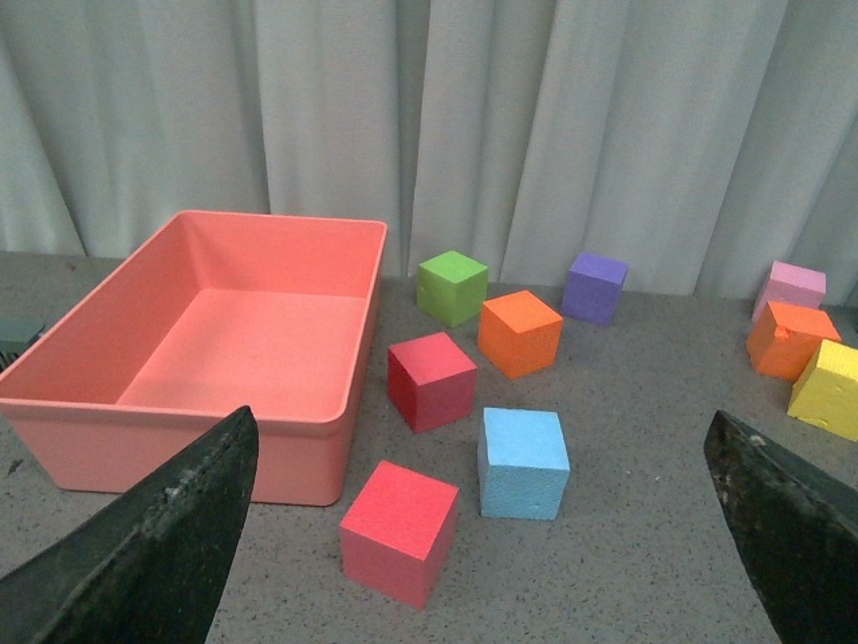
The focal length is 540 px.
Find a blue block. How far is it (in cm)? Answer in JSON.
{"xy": [523, 462], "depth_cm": 38.4}
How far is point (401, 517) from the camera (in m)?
0.340
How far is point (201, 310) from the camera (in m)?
0.632
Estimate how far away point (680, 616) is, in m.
0.357
